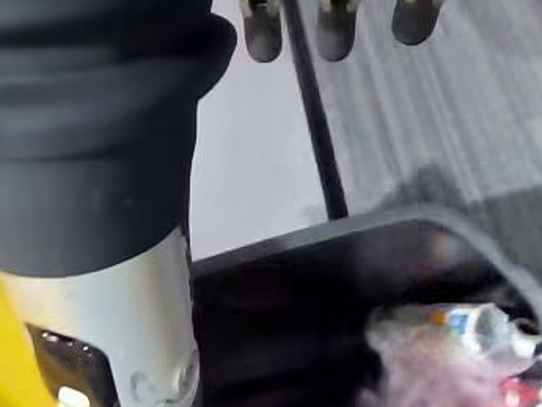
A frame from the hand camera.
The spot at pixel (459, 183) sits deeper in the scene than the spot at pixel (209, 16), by 558 mm.
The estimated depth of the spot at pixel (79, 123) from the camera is 48 mm.
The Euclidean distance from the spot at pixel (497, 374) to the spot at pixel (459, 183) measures 244 mm.
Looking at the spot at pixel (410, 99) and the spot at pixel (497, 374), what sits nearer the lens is the spot at pixel (497, 374).
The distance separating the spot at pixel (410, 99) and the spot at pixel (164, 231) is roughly 676 mm.
